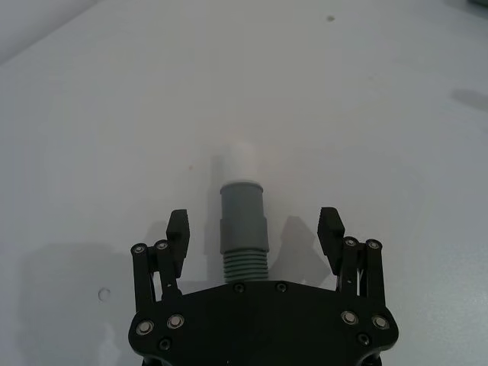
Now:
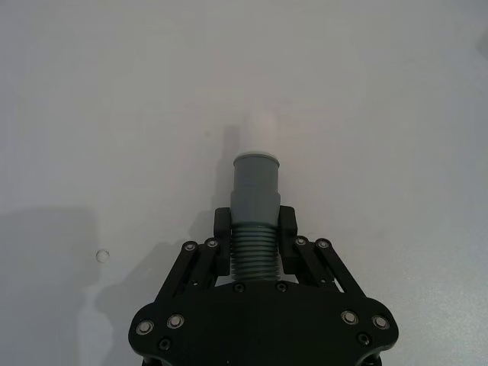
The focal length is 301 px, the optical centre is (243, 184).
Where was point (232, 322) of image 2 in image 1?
on the gripper
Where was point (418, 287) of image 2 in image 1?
[405, 292]
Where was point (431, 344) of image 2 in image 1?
[425, 347]
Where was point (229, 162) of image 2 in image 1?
[216, 191]
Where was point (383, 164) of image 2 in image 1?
[359, 177]
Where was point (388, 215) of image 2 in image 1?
[368, 226]
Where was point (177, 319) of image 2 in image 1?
on the gripper
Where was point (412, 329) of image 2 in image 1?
[405, 335]
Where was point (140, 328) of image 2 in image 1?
on the gripper
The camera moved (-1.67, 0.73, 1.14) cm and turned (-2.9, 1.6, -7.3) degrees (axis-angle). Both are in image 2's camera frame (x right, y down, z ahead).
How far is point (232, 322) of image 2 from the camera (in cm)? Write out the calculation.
Match in image 1: it moves with the camera, so can't triangulate
Depth ~ 9.9 cm
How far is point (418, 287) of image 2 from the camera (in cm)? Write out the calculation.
Match in image 1: (405, 292)
Lens distortion: small
Corrected for the turn = (405, 292) rotated by (2.9, -1.6, 7.3) degrees = (378, 292)
Disparity in x = 378 - 418 = -40 px
Pixels from centre = 378 - 243 = 135 px
Depth = (focal length * move right - pixels from centre * move ahead) / disparity = (301 * (-1.67) - 135 * 1.14) / (-40) = (-502.67 - 153.9) / (-40) = -656.57 / (-40) = 16.4 cm
